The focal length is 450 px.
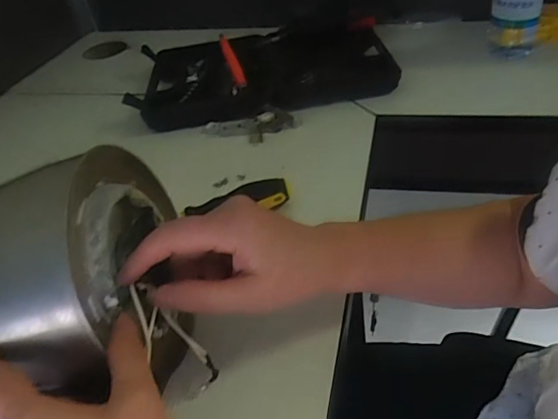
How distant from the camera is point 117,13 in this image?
944mm

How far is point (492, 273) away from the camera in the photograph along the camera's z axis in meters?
0.349

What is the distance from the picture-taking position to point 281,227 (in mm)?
283

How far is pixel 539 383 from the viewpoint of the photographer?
43.9cm

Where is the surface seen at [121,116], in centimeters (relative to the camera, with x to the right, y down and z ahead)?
(-21.8, -13.1, 64.3)

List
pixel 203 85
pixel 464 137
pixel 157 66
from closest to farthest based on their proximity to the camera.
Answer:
1. pixel 464 137
2. pixel 203 85
3. pixel 157 66

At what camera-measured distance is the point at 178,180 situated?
0.601 meters

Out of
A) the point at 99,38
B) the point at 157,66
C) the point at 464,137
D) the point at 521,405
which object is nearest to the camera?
the point at 521,405

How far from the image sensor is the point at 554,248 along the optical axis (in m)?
0.301

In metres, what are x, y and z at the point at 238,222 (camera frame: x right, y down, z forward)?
(-0.023, 0.007, 0.266)

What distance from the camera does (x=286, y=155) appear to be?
569mm

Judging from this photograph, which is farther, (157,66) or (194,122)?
(157,66)

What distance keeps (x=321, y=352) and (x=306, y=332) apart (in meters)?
0.019

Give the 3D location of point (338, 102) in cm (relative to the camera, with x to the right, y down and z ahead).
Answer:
(7.8, -14.0, 57.7)

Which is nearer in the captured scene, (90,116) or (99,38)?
(90,116)

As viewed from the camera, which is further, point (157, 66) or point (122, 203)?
point (157, 66)

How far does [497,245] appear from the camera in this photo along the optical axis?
13.49 inches

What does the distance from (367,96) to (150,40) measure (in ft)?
1.509

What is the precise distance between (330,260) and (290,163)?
0.308m

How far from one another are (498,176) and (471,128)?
0.318 ft

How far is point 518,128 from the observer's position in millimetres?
509

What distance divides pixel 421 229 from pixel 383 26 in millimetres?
494

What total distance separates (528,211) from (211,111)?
1.293ft
